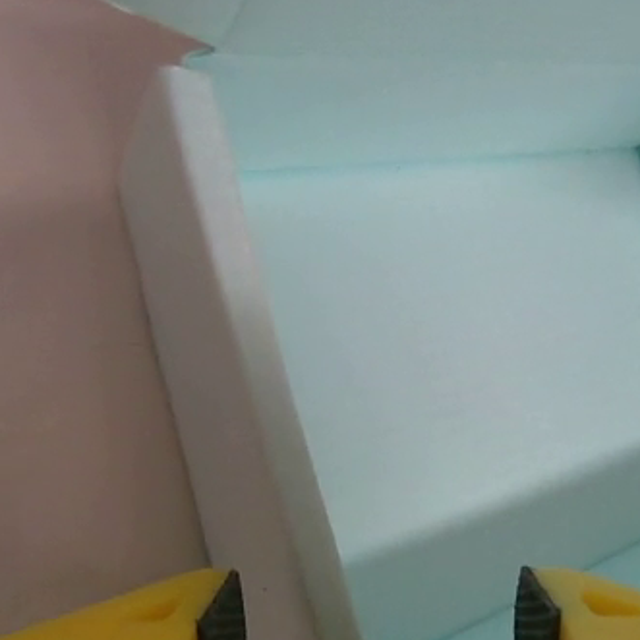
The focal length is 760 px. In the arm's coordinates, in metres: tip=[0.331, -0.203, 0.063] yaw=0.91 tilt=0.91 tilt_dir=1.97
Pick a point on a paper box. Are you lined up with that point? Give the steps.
Paper box: at (497, 285)
Where the gripper would land if it went straight down: (368, 605)
Error right in the picture ≈ 0.057 m
Error up in the picture ≈ 0.066 m
Picture right, in the arm's axes = (cos(yaw), sin(yaw)) = (cos(0.91), sin(0.91)) = (0.614, 0.790)
Picture up, in the arm's axes = (-sin(yaw), cos(yaw)) = (-0.790, 0.614)
Move = error right · picture right + error up · picture up = 0.057 · (0.614, 0.790) + 0.066 · (-0.790, 0.614) = (-0.017, 0.086) m
Goal = tip + move = (0.331, -0.203) + (-0.017, 0.086) = (0.314, -0.117) m
Distance to move = √((-0.017)² + 0.086²) = 0.088 m
Lined up (within 0.02 m)? 0.088 ≥ 0.02, so no
